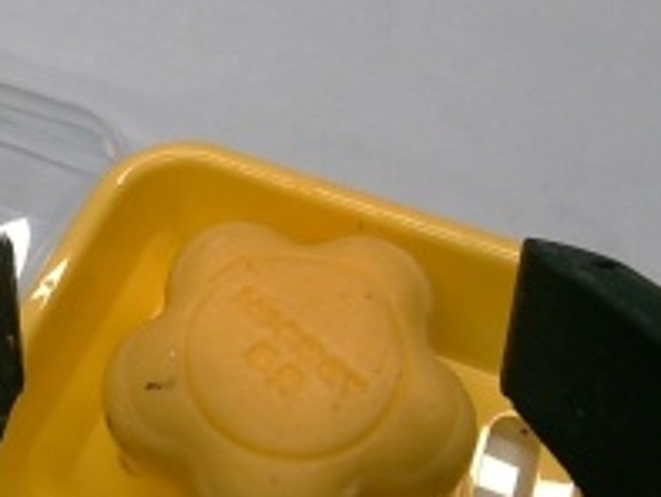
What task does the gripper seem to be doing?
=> It seems to be picking up a flower-shaped object from a container or placing it there.
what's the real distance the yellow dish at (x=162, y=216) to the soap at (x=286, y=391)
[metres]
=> 0.061 m
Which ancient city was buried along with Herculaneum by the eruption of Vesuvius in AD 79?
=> Pompeii was buried along with Herculaneum by the eruption of Vesuvius.
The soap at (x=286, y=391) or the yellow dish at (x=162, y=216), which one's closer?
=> the soap
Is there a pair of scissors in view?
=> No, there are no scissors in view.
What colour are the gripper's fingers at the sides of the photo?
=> Black, or very dark
